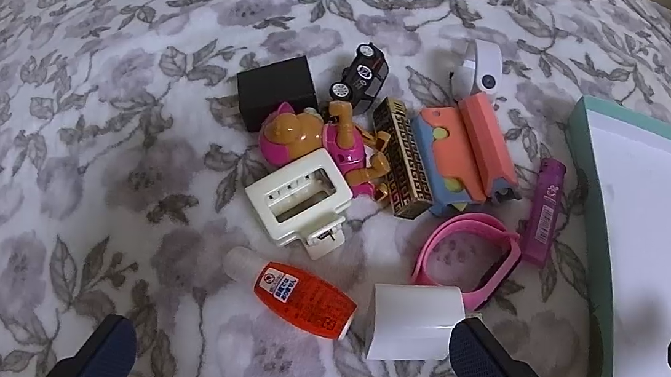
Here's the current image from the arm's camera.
<question>Which is farther out, the white plug adapter seen at [414, 322] or the purple lighter seen at [546, 213]? Tell me briefly.</question>
<answer>the purple lighter</answer>
<question>How far is it from the toy car seen at [361, 77] over to the white plug adapter seen at [414, 322] (meters)? Roughly is fine. Tell me briefly.</question>
<answer>Straight line: 0.16 meters.</answer>
<question>The cream hair clip seen at [300, 196] is how far from the camera (meters)? Roughly is fine. Tell me briefly.</question>
<answer>Roughly 0.21 meters from the viewpoint.</answer>
<question>Which would the camera see as farther away: the black box seen at [275, 91] or the orange bottle seen at [305, 299]? Tell me briefly.</question>
<answer>The more distant is the black box.</answer>
